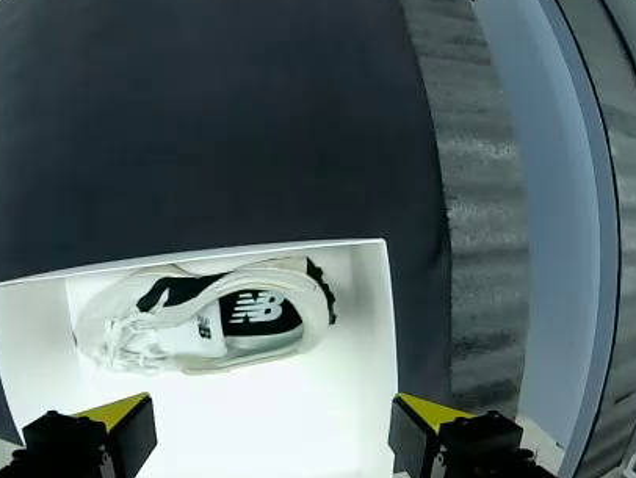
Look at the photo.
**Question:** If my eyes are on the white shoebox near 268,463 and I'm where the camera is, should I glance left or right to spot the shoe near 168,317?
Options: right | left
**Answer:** left

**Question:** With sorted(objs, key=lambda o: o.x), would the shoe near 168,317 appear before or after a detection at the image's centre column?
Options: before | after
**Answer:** before

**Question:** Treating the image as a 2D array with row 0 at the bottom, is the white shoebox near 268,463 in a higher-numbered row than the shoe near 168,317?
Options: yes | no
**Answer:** no

